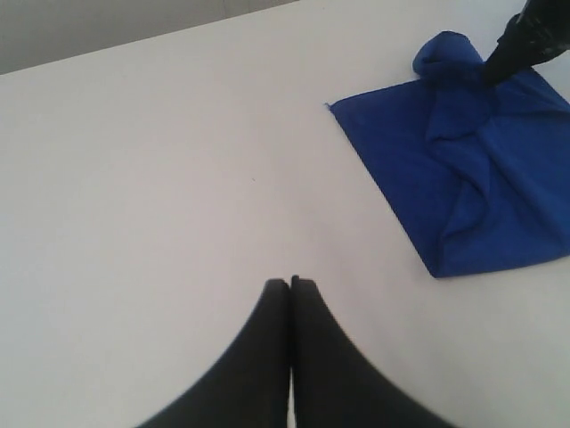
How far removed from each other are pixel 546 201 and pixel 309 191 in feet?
0.818

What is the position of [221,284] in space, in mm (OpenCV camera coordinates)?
(-62, 90, 437)

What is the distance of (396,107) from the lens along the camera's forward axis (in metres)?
0.575

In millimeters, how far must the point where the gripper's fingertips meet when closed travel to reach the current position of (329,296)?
313

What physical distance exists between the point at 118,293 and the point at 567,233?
451 millimetres

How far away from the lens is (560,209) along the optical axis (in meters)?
0.459

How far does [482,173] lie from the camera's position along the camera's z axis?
48.7 cm

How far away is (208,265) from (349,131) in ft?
0.806

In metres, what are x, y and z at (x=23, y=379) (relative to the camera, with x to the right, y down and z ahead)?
(-0.229, 0.163, 0.390)

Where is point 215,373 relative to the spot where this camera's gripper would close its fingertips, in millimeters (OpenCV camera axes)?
(-13, -2, -46)

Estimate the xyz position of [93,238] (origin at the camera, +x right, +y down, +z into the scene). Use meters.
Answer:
(-0.206, 0.048, 0.479)

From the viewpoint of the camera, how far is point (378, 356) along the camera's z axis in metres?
0.385

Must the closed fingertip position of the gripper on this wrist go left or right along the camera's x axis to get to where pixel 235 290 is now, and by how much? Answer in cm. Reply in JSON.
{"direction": "left", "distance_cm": 4.9}

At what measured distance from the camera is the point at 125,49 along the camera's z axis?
70.1 centimetres

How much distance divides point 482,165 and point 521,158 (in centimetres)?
5.3

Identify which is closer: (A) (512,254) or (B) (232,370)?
(B) (232,370)

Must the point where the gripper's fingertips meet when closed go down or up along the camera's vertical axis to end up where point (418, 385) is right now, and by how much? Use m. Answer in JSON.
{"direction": "down", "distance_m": 0.128}

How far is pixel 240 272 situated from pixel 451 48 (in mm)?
432

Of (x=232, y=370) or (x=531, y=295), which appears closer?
(x=232, y=370)

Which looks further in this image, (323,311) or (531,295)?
(531,295)

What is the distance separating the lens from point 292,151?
1.793ft

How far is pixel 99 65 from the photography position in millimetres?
679

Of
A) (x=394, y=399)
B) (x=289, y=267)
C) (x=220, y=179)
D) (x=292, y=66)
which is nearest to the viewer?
(x=394, y=399)

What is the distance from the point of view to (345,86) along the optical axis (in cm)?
62.0

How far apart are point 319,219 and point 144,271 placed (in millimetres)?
190

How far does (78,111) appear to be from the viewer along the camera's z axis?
61.2 cm

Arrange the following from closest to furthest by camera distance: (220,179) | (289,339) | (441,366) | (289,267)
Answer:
(289,339) < (441,366) < (289,267) < (220,179)
